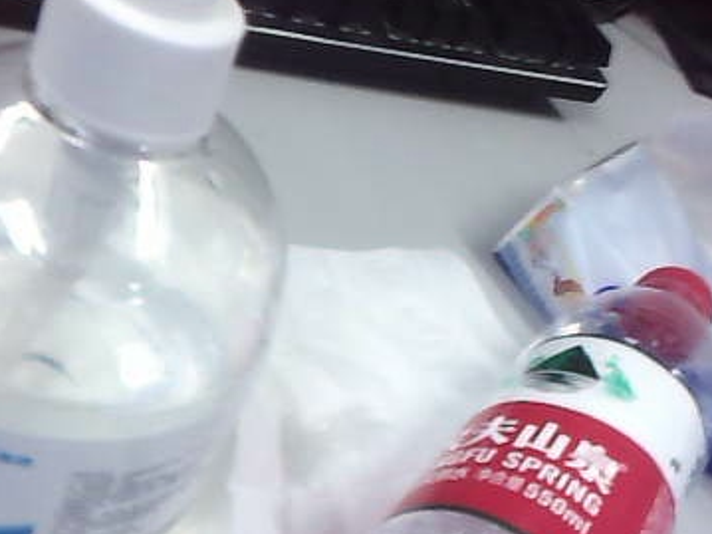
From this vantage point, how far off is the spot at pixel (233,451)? Looking through the camera, the spot at pixel (233,451) is about 9.5 in away.
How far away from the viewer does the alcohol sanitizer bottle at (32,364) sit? Relative to the camera, the alcohol sanitizer bottle at (32,364) sits at a depth of 5.8 in.
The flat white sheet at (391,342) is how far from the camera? The depth at the flat white sheet at (391,342) is 12.1 in.
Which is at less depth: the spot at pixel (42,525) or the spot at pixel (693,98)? Comparing the spot at pixel (42,525) with the spot at pixel (693,98), the nearer to the camera is the spot at pixel (42,525).
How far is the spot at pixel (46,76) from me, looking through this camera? From the viewpoint of this photo, the spot at pixel (46,76) is 5.7 in away.
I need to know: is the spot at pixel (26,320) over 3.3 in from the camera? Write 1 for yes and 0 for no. 1
